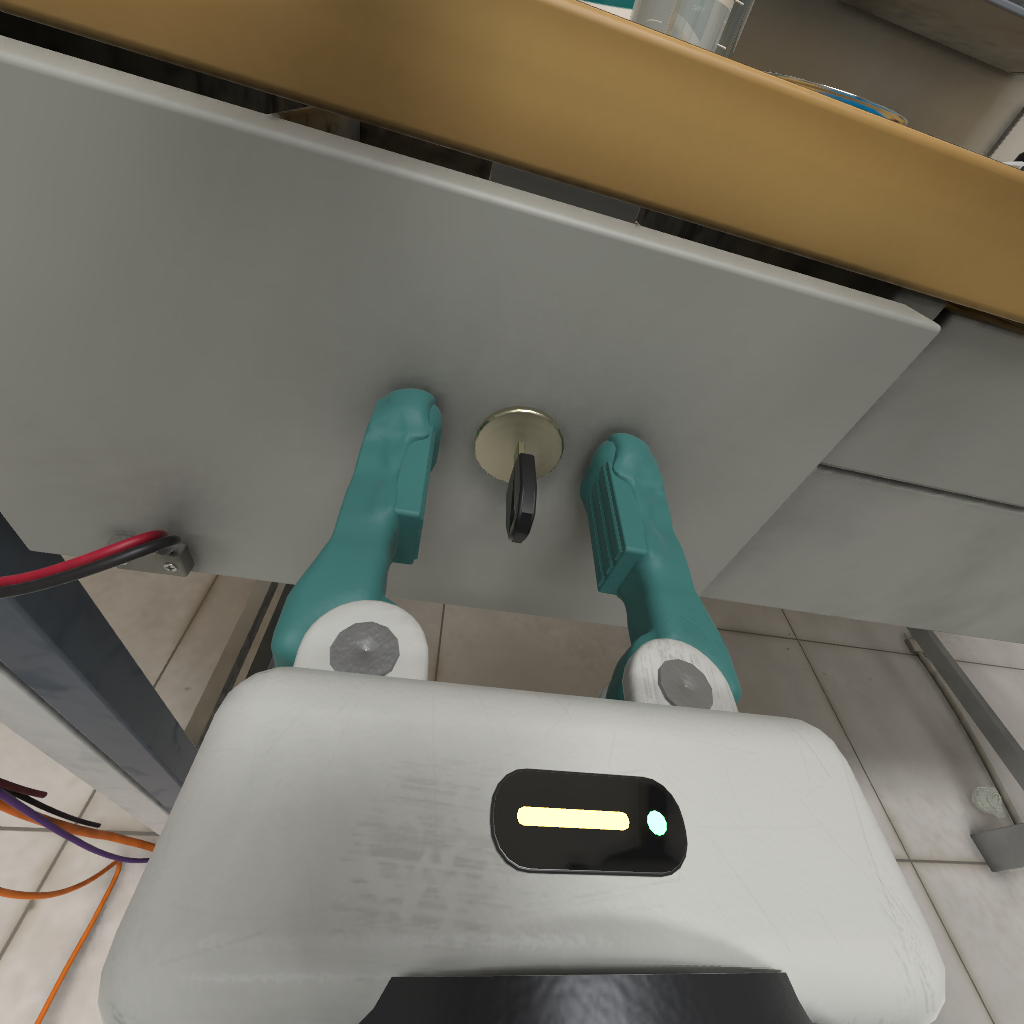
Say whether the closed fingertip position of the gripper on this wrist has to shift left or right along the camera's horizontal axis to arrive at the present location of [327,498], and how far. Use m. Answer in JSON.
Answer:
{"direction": "left", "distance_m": 0.057}

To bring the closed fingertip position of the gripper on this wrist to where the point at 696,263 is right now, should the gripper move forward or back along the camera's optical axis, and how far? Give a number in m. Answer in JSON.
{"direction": "back", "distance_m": 0.029}

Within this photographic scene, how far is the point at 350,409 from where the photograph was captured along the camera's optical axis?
0.381 ft

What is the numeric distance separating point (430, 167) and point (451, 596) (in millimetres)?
132

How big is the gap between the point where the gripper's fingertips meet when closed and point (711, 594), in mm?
142

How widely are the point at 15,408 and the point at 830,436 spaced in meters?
0.214

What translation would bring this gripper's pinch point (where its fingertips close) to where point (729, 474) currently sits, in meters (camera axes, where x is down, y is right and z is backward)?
(0.006, 0.063, -0.011)

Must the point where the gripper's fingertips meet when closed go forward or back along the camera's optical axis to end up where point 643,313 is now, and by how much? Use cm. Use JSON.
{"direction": "back", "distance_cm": 2.2}

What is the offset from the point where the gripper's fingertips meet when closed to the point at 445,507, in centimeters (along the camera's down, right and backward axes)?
(1.5, -2.2, -1.9)

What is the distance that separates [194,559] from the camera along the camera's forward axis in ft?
0.516

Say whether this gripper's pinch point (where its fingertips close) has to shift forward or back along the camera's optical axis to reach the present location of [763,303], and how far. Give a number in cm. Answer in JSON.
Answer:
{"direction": "back", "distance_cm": 2.3}

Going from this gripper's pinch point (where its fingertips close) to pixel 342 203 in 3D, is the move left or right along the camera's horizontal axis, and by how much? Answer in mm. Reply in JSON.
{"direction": "left", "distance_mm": 33}

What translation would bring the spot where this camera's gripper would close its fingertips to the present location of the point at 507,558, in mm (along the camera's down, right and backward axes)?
(33, -3, -37)

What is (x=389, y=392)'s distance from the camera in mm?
113

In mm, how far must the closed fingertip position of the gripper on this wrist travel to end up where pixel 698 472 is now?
55

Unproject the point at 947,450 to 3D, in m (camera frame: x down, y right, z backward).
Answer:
(-0.021, 0.148, -0.153)

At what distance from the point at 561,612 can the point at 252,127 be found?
0.537 feet

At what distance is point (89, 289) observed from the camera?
0.312ft

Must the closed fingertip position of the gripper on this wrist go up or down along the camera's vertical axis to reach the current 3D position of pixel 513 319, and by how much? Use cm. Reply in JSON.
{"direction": "up", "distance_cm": 2.6}

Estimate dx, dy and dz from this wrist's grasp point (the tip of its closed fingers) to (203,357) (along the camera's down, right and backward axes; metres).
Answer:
(-0.020, -0.074, 0.016)
